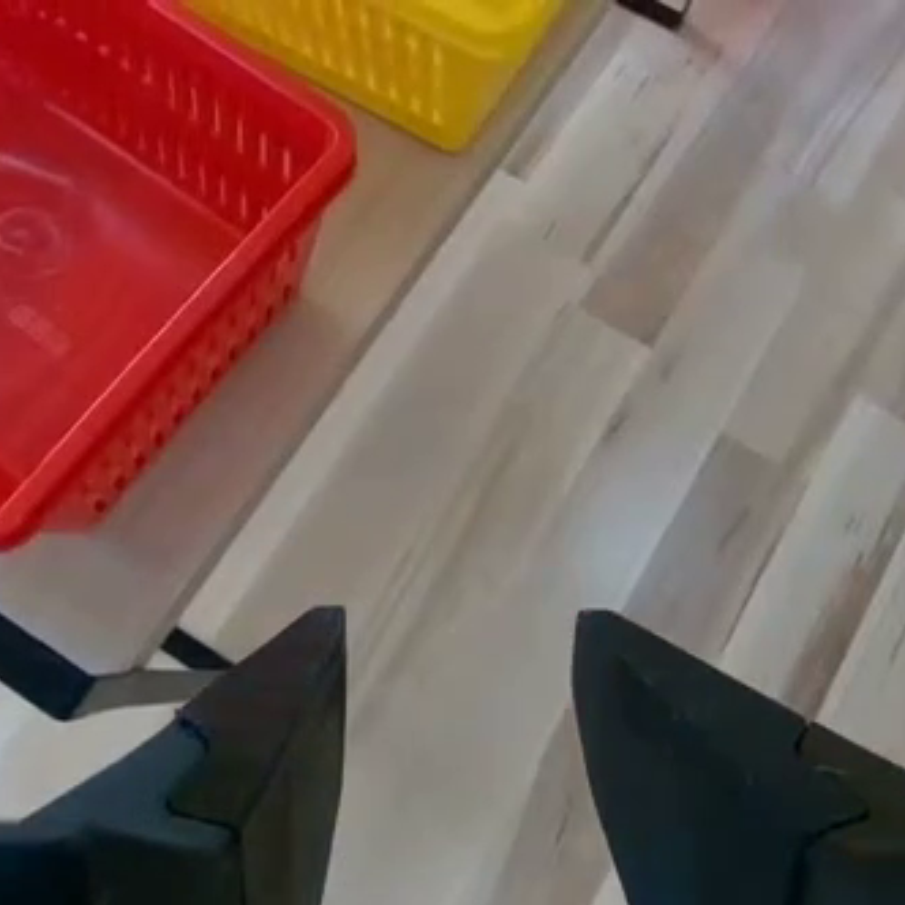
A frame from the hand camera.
Q: vertical gripper-frame offset to the yellow basket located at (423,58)? Tell me briefly.
A: 0.085m up in the tool frame.
Q: Along the direction of approach, how far does the yellow basket lie ahead of the tips? Tell me briefly.
A: The yellow basket: 0.154m.
Q: how far is the yellow basket off the gripper centerline, left or right? Tell me briefly.
A: From here, 0.004m to the left.
